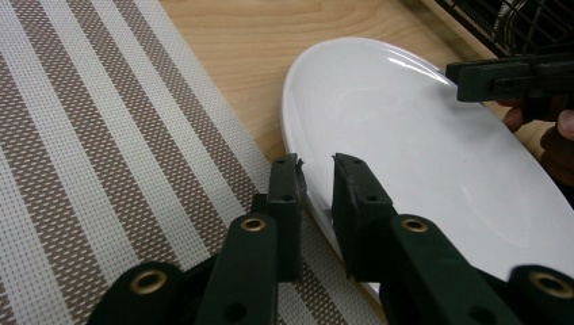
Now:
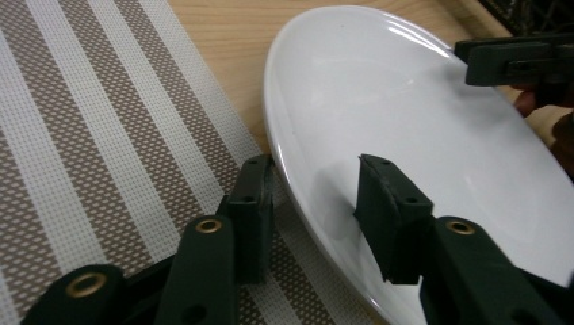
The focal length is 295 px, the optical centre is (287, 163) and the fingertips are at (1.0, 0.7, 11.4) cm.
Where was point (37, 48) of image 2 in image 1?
[59, 56]
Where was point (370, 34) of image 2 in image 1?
[370, 62]
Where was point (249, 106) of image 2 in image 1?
[263, 133]
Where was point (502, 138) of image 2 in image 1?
[493, 150]
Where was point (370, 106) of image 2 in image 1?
[370, 126]
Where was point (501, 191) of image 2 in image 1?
[496, 200]
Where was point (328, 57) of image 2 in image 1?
[332, 85]
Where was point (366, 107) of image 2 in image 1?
[367, 127]
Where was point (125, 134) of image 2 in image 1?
[147, 147]
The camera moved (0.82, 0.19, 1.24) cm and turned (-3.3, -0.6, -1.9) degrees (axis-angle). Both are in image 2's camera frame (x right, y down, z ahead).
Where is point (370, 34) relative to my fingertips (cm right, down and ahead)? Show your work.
Same point in image 1: (370, 62)
Lens distortion: small
Without the rotation = (370, 62) rotated by (3.3, 0.6, 1.9) degrees = (379, 45)
Disparity in y = 45 - 34 = 11 px
Pixels from centre = 45 - 163 = -118 px
Depth = (focal length * move down - pixels from centre * move ahead) / disparity = (295 * 0.19 - (-118) * 1.24) / 11 = (56.05 - (-146.32)) / 11 = 202.37 / 11 = 18.4 cm
Right of the camera = (x - centre x) * depth / focal length = (370 - 287) * 18.4 / 295 = 5.2 cm
Down from the camera = (y - centre y) * depth / focal length = (34 - 163) * 18.4 / 295 = -8.0 cm
From the fingertips = (right, down, depth) - fingertips = (5.2, -8.0, 18.4) - (1.0, 0.7, 11.4) = (4.2, -8.7, 7.0) cm
Would the fingertips close on that exact spot? no
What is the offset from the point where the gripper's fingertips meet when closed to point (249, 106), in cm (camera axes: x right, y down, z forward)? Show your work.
Same point in image 1: (263, 133)
Lens distortion: small
Without the rotation = (263, 133) rotated by (3.3, 0.6, 1.9) degrees = (267, 115)
Disparity in x = 267 - 249 = 18 px
Pixels from centre = 267 - 287 = -20 px
Depth = (focal length * move right - pixels from centre * move ahead) / disparity = (295 * 0.82 - (-20) * 1.24) / 18 = (241.9 - (-24.8)) / 18 = 266.7 / 18 = 14.8 cm
Right of the camera = (x - centre x) * depth / focal length = (249 - 287) * 14.8 / 295 = -1.9 cm
Down from the camera = (y - centre y) * depth / focal length = (106 - 163) * 14.8 / 295 = -2.9 cm
From the fingertips = (right, down, depth) - fingertips = (-1.9, -2.9, 14.8) - (1.0, 0.7, 11.4) = (-2.9, -3.6, 3.4) cm
Would the fingertips close on that exact spot? no
